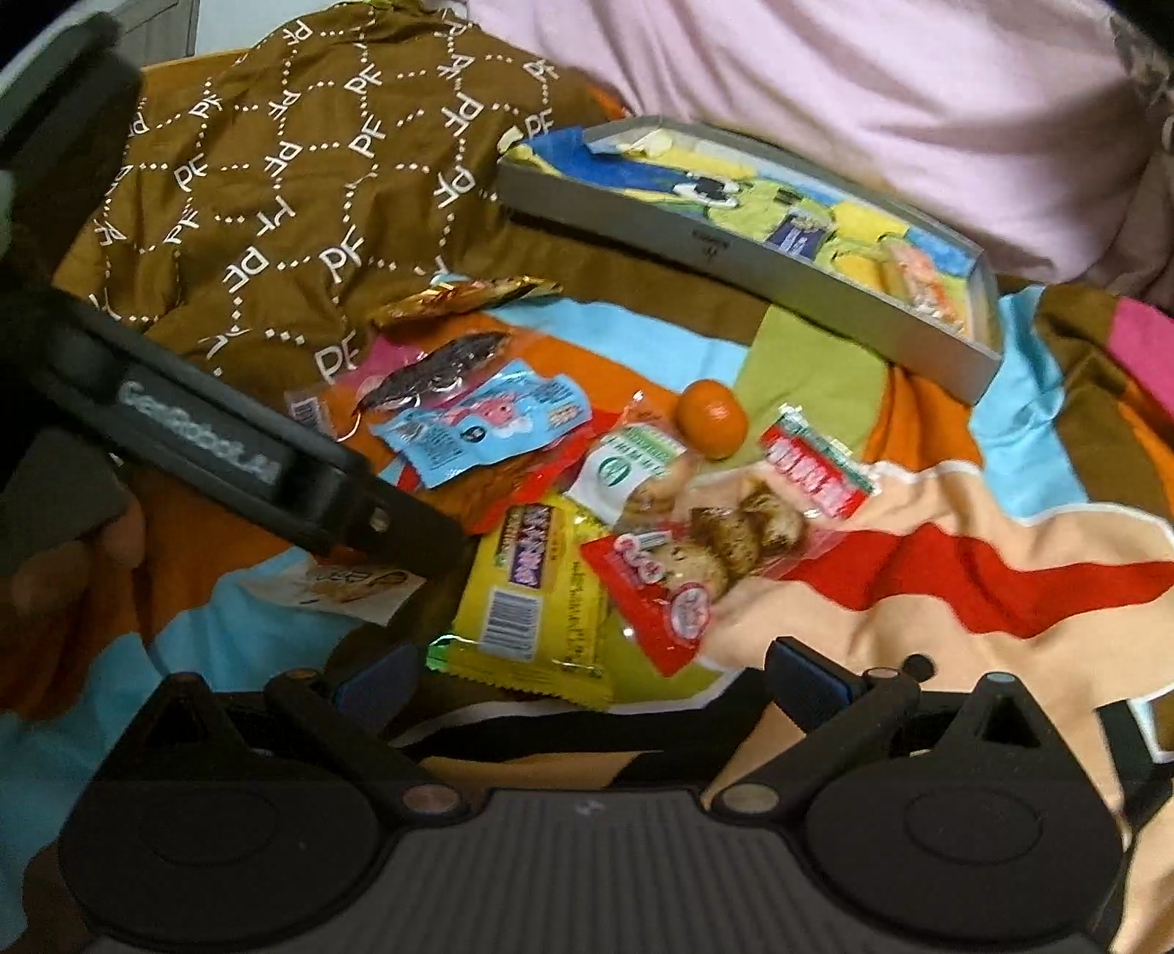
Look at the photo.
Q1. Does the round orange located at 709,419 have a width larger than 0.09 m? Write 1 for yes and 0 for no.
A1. 0

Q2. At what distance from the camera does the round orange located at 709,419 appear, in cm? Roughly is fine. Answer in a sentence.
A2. In this image, the depth of the round orange located at 709,419 is roughly 24 cm.

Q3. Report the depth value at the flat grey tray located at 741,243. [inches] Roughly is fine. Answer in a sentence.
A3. The camera sees the flat grey tray located at 741,243 at a depth of 11 in.

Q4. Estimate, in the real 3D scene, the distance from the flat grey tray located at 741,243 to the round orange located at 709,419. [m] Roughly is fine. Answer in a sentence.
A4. The round orange located at 709,419 lies at a distance from the flat grey tray located at 741,243 of about 0.12 m.

